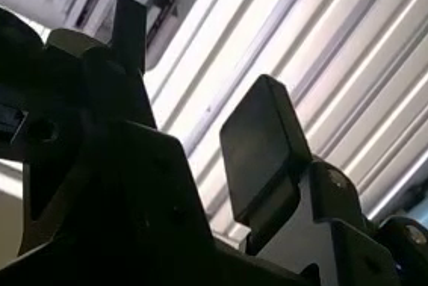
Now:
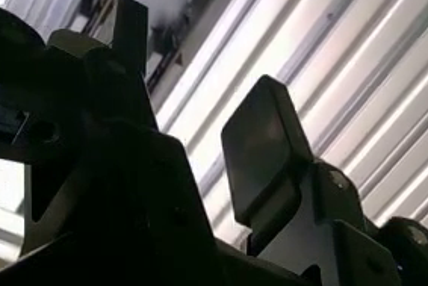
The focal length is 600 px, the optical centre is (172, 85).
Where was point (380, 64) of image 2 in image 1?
[348, 18]
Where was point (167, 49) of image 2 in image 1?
[164, 4]
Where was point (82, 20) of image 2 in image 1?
out of view
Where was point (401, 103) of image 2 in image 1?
[368, 53]
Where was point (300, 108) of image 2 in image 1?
[280, 58]
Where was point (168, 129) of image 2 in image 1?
[167, 78]
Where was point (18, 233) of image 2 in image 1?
hidden
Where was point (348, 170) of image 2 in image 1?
[325, 114]
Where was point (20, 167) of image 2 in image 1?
hidden
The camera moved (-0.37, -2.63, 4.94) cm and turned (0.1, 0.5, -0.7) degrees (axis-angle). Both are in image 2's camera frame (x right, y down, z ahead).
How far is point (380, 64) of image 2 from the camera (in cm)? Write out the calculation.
Match in image 1: (348, 18)
Lens distortion: small
Corrected for the turn = (348, 18) rotated by (-0.1, -0.5, 0.7) degrees = (343, 21)
Shift in y = 21 - 64 = -43 px
Pixels from centre = 21 - 85 = -64 px
Depth = (focal length × move down - pixels from centre × move ahead) / shift = (600 × (-2.63) - (-64) × 4.94) / (-43) = (-1578 - (-316.16)) / (-43) = -1261.84 / (-43) = 29.3 cm
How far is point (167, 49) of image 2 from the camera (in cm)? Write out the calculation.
Match in image 1: (164, 4)
Lens distortion: small
Corrected for the turn = (164, 4) rotated by (-0.1, -0.5, 0.7) degrees = (160, 5)
Shift in y = 5 - 49 = -44 px
Pixels from centre = 5 - 85 = -80 px
Depth = (focal length × move down - pixels from centre × move ahead) / shift = (600 × (-2.63) - (-80) × 4.94) / (-44) = (-1578 - (-395.2)) / (-44) = -1182.8 / (-44) = 26.9 cm
